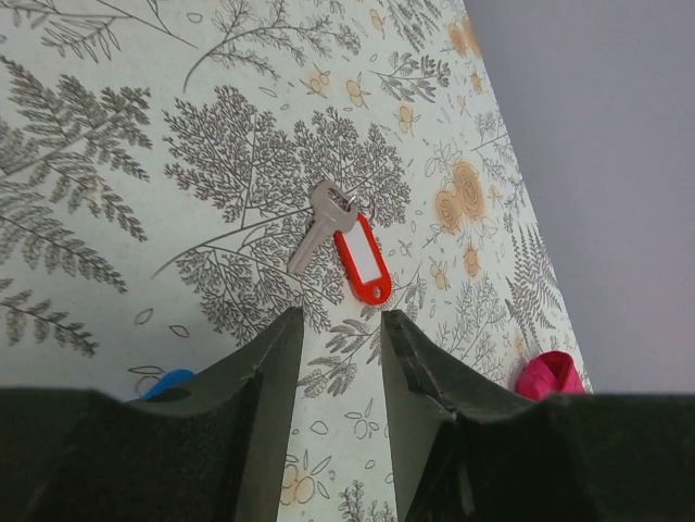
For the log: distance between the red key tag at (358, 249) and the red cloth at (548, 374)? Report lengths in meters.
Around 0.189 m.
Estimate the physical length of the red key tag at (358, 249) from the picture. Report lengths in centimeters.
Around 3.7 cm.
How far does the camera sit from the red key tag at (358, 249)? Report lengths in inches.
Around 8.0 in.
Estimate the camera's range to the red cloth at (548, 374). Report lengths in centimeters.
Around 30.0 cm.
